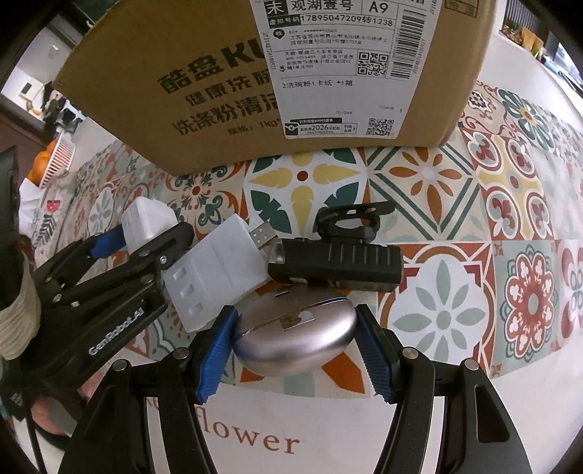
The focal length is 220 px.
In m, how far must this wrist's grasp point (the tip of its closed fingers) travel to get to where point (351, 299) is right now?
0.034

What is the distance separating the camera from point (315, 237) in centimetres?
14.3

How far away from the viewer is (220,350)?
0.289 feet

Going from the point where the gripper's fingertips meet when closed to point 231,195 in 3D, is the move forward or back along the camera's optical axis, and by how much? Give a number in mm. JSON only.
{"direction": "forward", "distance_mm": 35}

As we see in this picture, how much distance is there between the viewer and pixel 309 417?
12.0 centimetres

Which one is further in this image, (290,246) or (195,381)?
(290,246)

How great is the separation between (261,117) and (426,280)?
0.139 metres

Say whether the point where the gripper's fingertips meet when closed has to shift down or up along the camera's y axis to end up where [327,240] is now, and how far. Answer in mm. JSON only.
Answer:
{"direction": "up", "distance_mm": 42}

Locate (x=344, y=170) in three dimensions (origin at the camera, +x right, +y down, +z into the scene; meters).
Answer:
(0.035, -0.057, 0.147)

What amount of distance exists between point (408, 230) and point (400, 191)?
0.028m

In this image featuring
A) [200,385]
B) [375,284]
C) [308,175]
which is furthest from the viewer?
[308,175]

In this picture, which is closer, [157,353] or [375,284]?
[375,284]

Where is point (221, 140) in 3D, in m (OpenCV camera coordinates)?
(-0.049, -0.074, 0.132)

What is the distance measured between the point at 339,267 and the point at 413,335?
0.067m

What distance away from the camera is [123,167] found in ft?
0.730

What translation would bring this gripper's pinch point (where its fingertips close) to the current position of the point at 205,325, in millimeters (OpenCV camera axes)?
(-59, 11, 3)

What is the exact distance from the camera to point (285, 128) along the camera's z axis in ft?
0.405

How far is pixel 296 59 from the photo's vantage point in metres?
0.073

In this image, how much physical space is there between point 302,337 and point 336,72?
0.401ft

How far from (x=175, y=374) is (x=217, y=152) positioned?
0.143 m

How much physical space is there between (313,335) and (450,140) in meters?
0.177

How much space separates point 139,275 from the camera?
0.100 metres

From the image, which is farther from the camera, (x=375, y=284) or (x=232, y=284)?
(x=232, y=284)

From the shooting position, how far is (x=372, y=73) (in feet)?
0.253

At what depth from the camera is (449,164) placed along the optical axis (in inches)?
5.10

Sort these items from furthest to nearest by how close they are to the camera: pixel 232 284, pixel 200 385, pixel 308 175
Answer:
pixel 308 175
pixel 232 284
pixel 200 385

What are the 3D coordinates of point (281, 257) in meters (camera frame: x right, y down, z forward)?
(-0.007, 0.003, 0.117)
